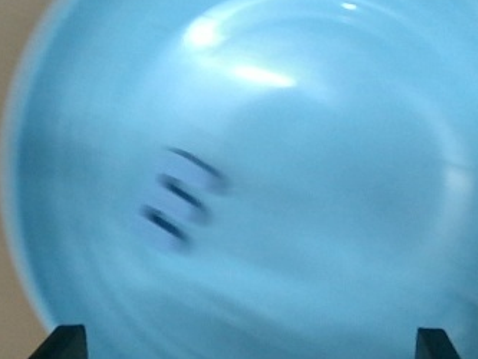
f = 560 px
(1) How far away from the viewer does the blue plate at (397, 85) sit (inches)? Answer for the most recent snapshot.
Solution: 7.6 inches
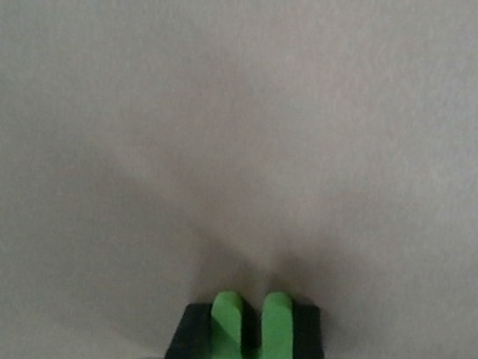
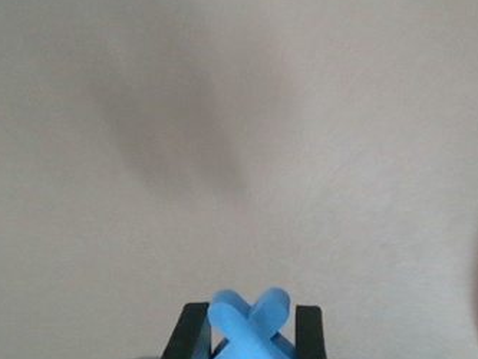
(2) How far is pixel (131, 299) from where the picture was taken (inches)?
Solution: 10.0 inches
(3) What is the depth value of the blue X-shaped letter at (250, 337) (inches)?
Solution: 5.9 inches
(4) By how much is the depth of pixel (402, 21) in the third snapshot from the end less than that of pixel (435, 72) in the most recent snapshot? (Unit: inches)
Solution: 1.5 inches
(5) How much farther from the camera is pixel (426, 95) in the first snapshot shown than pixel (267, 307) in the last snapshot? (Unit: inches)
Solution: 1.6 inches
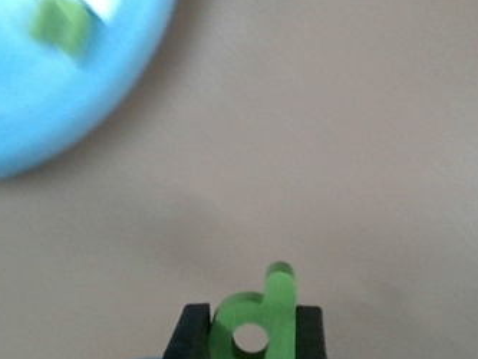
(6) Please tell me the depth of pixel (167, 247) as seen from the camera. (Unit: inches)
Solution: 9.4 inches
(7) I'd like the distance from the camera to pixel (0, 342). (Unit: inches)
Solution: 9.9 inches
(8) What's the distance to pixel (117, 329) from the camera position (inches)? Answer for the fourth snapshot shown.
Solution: 9.6 inches
